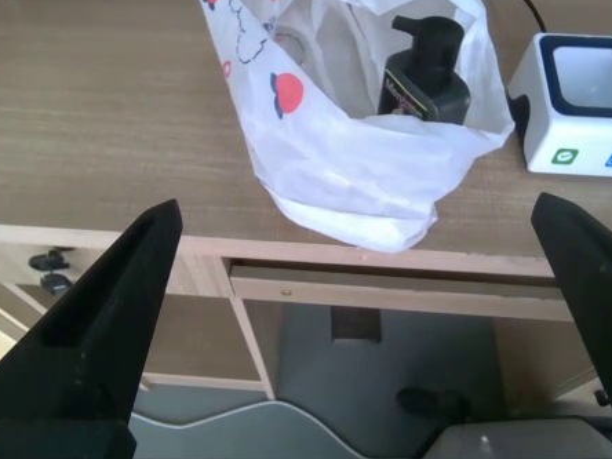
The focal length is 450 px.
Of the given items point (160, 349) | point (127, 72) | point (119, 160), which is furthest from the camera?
point (160, 349)

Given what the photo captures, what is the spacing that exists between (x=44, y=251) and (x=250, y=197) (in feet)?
0.674

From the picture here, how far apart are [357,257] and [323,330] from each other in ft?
2.418

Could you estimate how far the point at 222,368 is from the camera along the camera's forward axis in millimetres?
900

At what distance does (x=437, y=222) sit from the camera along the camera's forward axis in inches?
14.56

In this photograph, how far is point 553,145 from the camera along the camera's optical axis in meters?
0.371

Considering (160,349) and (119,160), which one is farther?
(160,349)

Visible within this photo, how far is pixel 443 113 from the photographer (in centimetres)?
30.6

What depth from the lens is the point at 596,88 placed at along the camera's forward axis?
1.231 feet

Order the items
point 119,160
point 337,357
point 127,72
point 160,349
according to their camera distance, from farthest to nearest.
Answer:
1. point 337,357
2. point 160,349
3. point 127,72
4. point 119,160

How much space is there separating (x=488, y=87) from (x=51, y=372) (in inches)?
15.74

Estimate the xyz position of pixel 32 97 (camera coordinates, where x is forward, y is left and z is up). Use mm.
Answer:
(455, 271, 131)

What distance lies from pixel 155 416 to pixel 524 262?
0.873 meters

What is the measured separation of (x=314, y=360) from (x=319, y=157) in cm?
80.7

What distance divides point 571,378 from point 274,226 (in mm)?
665

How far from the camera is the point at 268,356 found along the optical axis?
80.8 centimetres

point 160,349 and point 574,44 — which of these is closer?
point 574,44

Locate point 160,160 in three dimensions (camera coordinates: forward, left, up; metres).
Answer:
(0.407, 0.129, 0.061)

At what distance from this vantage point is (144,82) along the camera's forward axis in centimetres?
46.8

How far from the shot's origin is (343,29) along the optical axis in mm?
492

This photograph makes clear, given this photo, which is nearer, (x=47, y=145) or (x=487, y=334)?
(x=47, y=145)

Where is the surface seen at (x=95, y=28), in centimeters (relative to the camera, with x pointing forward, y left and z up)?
(52.0, 23.8, 22.9)

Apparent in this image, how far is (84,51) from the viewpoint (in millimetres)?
495
